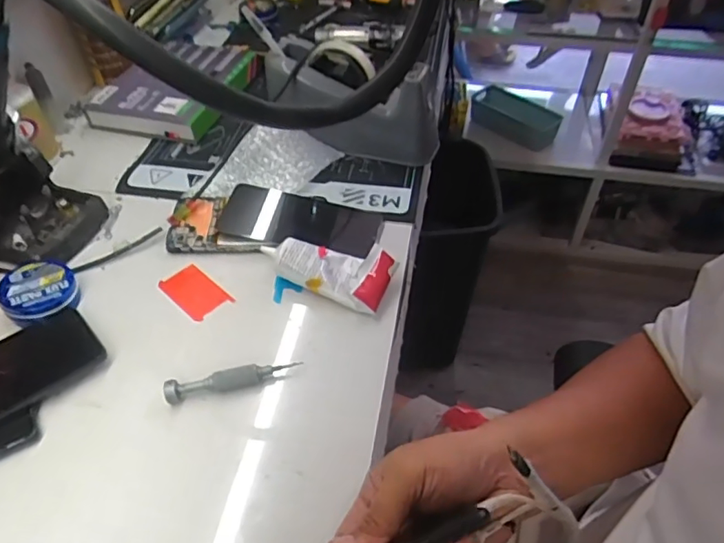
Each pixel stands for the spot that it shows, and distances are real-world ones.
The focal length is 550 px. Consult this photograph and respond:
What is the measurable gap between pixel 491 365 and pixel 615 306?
1.305 ft

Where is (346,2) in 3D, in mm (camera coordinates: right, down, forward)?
(-27, -459, 944)

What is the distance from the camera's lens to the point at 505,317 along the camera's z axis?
1.465 metres

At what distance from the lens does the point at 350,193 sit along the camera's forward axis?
0.609 metres

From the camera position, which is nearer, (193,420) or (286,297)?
(193,420)

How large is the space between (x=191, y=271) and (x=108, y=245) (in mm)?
97

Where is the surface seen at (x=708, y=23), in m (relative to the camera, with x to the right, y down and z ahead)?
(0.799, -0.571, 1.276)

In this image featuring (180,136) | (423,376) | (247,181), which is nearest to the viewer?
(247,181)

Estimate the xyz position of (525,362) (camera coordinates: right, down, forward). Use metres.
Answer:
(0.404, 0.223, 1.363)

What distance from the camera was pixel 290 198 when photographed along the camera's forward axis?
1.934 feet

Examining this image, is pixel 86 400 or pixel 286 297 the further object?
pixel 286 297

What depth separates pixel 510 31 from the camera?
142.4 centimetres

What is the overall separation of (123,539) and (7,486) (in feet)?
0.341

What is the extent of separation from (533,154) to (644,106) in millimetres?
347

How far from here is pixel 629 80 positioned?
119.6 centimetres

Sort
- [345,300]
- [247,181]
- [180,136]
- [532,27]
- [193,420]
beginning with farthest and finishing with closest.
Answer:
[532,27] > [180,136] > [247,181] > [345,300] > [193,420]

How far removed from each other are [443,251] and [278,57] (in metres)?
0.693

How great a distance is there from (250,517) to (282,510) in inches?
0.89

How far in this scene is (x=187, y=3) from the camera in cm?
86.6

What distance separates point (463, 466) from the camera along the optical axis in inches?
13.45

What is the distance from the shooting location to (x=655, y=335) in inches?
18.60

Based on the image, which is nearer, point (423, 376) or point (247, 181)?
point (247, 181)

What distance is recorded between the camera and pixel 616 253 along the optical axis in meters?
1.580
